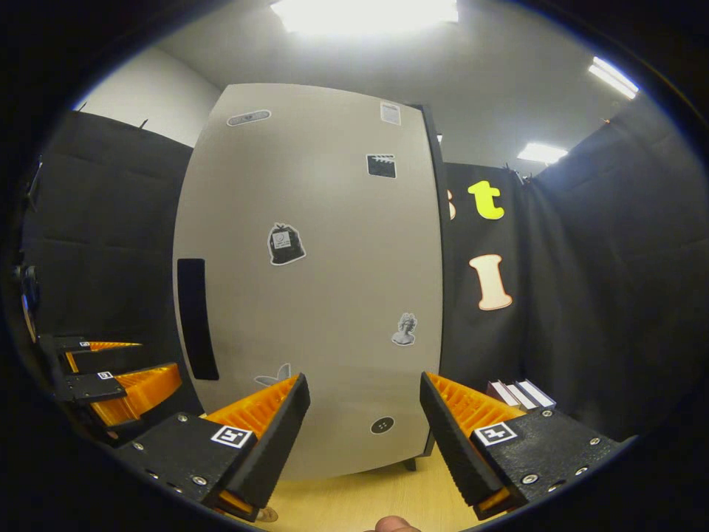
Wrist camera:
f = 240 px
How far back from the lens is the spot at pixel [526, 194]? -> 99.5 cm
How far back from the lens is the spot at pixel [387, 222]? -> 30.0 cm
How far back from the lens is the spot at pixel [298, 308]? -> 25.4 cm
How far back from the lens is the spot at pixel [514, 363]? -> 78.8 cm
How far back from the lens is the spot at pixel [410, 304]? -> 30.5 cm
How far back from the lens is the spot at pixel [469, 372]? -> 81.9 cm
